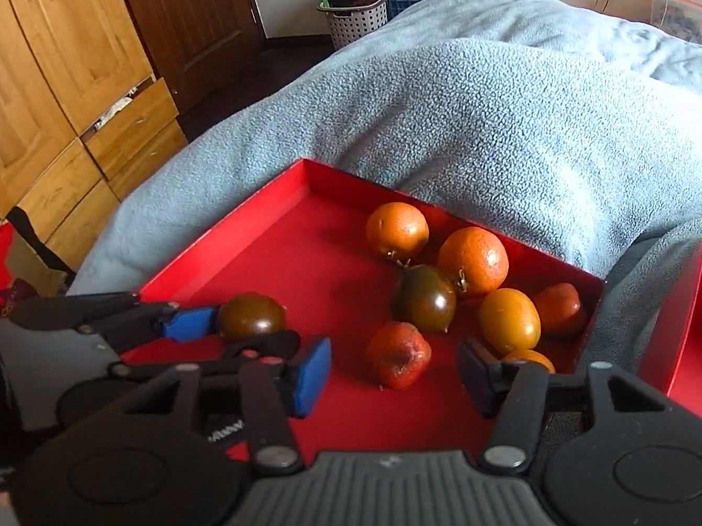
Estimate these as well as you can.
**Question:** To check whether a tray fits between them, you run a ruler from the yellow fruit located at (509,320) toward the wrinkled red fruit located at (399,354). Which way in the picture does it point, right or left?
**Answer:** left

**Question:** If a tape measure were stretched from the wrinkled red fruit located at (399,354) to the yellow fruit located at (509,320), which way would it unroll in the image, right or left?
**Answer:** right

